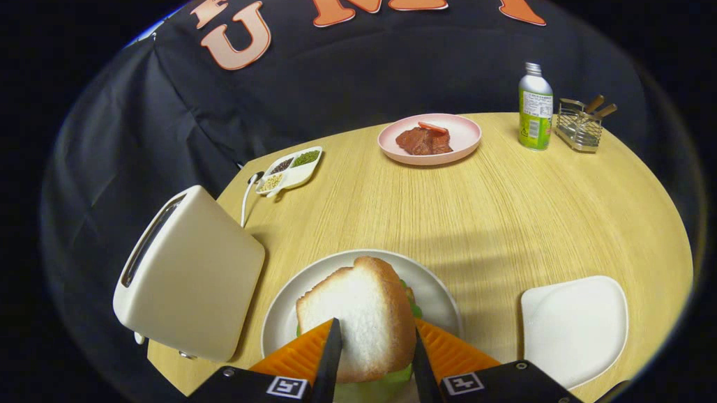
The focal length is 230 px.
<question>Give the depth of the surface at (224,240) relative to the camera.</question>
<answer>approx. 0.243 m</answer>
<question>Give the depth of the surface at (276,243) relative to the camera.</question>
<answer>approx. 0.345 m</answer>
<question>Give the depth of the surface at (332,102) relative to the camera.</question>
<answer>approx. 0.669 m</answer>
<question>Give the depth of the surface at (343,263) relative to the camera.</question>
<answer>approx. 0.247 m</answer>
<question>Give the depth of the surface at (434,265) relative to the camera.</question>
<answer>approx. 0.232 m</answer>
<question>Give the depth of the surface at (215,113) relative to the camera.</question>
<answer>approx. 0.749 m</answer>
